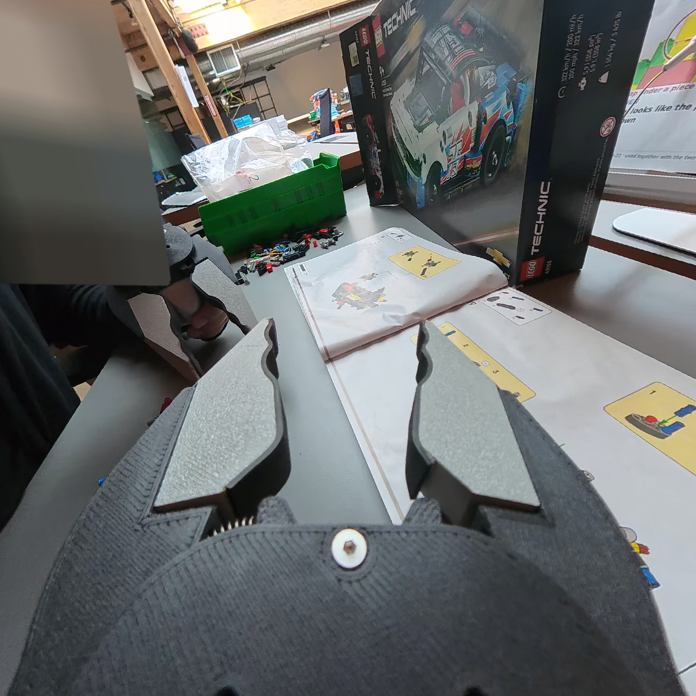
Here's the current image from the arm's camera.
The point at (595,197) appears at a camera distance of 23.6 centimetres.
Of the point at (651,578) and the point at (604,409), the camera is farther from the point at (604,409).
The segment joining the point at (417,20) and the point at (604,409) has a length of 40.8 centimetres.
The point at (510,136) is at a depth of 22.6 centimetres.
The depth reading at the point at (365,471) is 18.3 centimetres.
